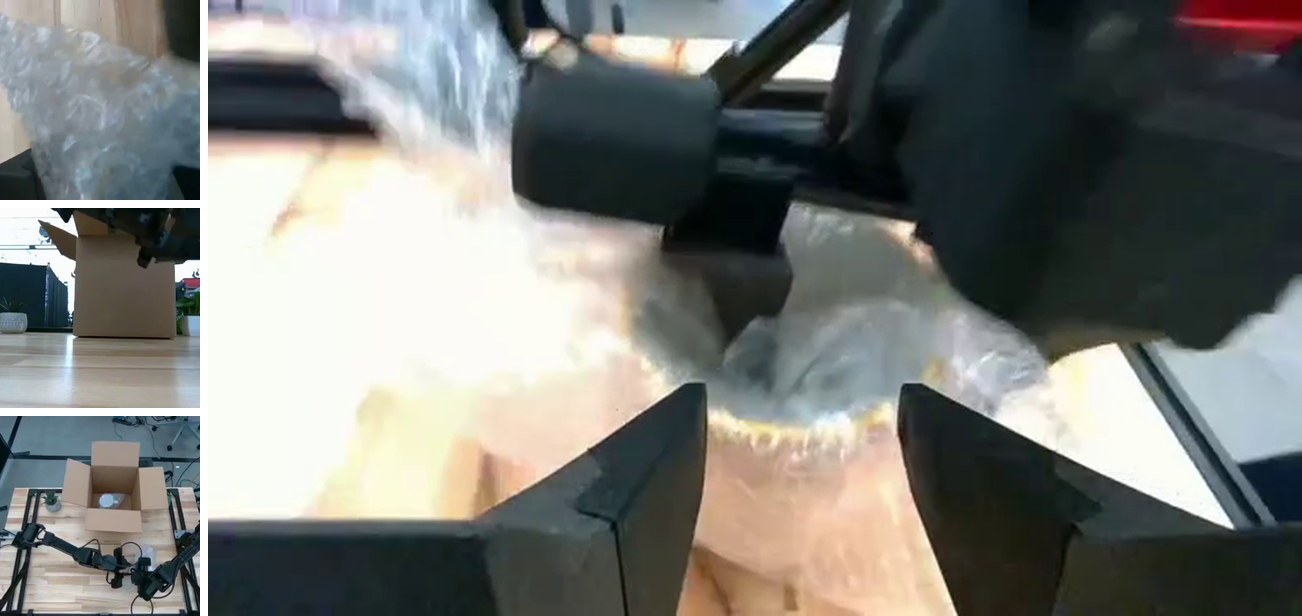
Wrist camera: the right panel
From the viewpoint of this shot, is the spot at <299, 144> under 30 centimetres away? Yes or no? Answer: No
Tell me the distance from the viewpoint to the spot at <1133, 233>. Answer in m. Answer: Around 0.08 metres
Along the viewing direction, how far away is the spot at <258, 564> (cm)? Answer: Around 3 centimetres
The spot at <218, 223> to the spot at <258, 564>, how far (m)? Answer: Around 0.41 metres
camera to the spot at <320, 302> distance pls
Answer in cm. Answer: Around 29 centimetres
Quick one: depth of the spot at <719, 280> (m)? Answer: Around 0.16 metres
